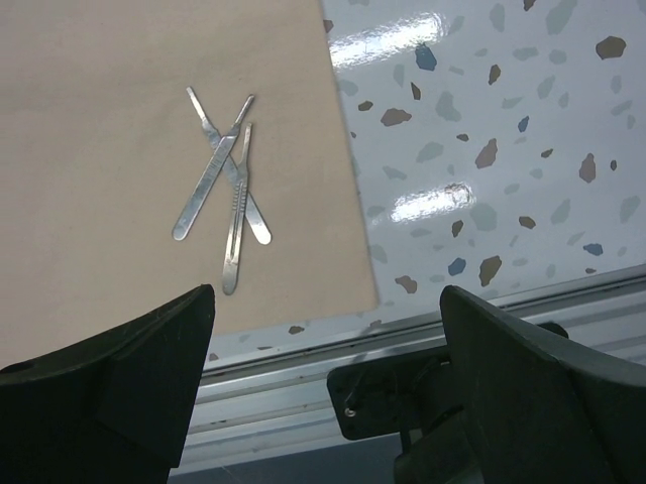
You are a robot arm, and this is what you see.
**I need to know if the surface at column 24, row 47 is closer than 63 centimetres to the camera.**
Yes.

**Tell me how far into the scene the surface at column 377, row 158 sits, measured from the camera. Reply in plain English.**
The camera is 29.1 centimetres from the surface at column 377, row 158.

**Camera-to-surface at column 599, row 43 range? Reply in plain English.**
That's 26.3 centimetres.

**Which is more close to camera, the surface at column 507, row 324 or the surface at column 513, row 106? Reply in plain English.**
The surface at column 507, row 324 is closest.

